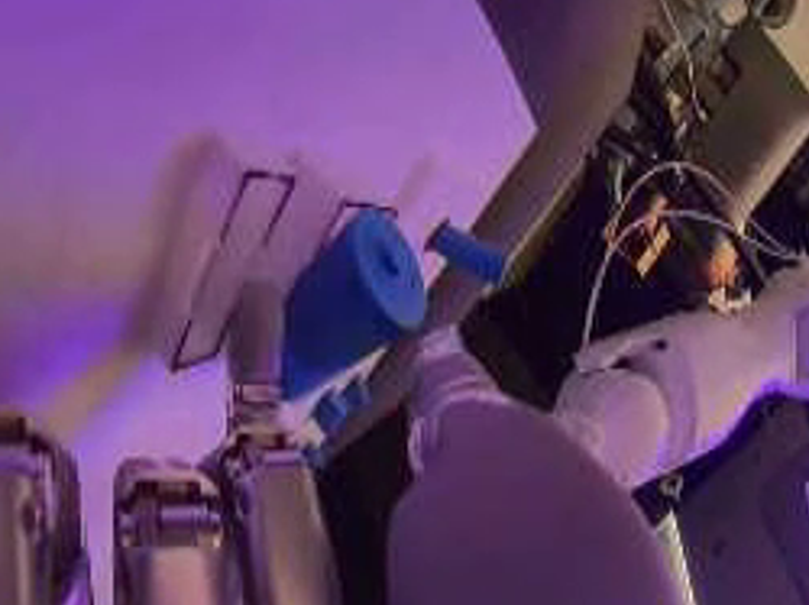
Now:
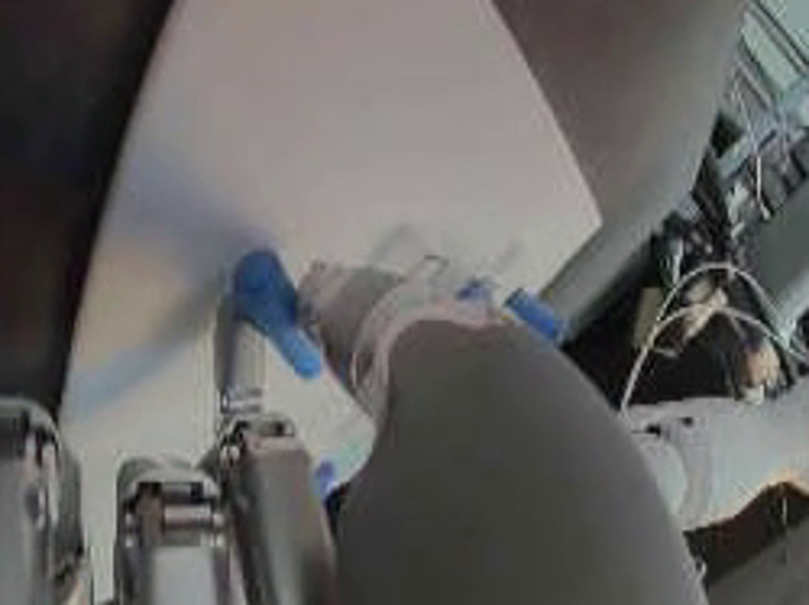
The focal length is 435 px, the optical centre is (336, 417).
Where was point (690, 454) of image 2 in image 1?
[669, 382]
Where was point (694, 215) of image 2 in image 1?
[632, 124]
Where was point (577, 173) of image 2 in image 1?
[496, 50]
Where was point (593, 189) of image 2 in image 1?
[521, 80]
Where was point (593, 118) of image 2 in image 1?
out of view
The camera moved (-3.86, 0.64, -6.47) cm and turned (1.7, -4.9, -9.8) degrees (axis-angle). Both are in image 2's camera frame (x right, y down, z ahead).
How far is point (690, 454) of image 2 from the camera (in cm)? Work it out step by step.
In image 1: (669, 382)
Lens distortion: too large to triangulate
Depth ≈ 35.2 cm
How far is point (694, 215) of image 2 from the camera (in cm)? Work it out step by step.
In image 1: (632, 124)
Lens distortion: too large to triangulate
Depth ≈ 62.8 cm
